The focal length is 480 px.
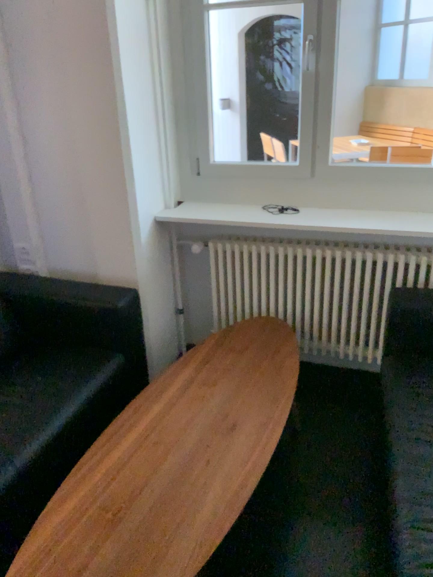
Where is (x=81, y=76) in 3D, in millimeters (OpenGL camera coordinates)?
(-571, 874, -2055)

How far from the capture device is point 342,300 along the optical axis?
2.44 meters

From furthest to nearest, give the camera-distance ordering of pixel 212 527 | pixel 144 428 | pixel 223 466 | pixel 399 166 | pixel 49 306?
pixel 399 166
pixel 49 306
pixel 144 428
pixel 223 466
pixel 212 527

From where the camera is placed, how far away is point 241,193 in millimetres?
2594

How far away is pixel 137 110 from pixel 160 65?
0.30 metres

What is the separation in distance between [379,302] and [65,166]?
1645mm

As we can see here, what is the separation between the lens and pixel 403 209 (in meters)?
2.27

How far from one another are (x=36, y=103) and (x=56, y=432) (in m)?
1.44

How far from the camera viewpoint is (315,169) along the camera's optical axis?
2.40m

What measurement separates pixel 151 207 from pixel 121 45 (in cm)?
72

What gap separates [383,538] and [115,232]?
1.68 metres

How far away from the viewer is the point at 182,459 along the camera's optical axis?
1.55 m

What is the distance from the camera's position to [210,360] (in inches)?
82.4

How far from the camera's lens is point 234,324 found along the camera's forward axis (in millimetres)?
2473

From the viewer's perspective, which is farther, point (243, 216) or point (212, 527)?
point (243, 216)

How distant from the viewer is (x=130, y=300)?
2.17 metres

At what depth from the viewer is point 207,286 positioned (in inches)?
106

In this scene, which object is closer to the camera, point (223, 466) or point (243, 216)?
point (223, 466)

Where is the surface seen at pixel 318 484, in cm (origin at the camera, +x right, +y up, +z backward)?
(41, -81, -194)

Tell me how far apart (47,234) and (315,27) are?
1.60m

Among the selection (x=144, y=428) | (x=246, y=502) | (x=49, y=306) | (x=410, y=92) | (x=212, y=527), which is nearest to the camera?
(x=212, y=527)

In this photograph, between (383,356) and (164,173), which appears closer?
(383,356)

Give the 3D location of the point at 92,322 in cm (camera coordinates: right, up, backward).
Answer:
(-54, -18, -211)
